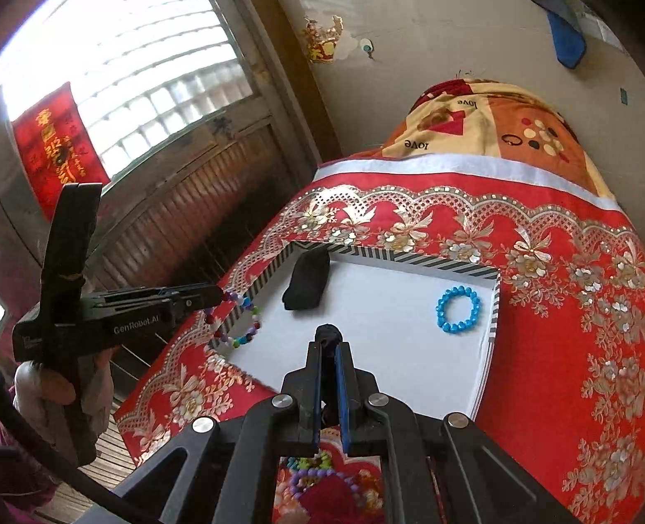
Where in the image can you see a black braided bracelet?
[329,334]

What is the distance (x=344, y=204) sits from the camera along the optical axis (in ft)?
1.675

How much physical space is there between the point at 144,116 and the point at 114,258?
0.318 meters

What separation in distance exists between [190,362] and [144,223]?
0.314 m

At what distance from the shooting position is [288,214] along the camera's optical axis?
58.5cm

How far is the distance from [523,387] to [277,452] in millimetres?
261

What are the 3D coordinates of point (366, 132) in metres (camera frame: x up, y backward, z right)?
(0.457, -0.809, 0.153)

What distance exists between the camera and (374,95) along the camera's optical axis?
0.689m

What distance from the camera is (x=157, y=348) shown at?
1.590 feet

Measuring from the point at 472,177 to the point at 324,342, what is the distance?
0.429 meters

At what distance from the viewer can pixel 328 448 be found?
20.6 centimetres

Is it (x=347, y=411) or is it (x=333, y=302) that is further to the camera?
(x=333, y=302)

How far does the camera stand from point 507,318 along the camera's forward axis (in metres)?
0.242

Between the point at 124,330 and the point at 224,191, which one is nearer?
the point at 124,330

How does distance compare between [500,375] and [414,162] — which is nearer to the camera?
[500,375]

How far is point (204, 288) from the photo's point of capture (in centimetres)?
19.8

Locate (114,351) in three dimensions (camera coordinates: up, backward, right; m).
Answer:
(-0.185, -0.404, -0.465)

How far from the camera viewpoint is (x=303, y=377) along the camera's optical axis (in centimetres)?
8.8
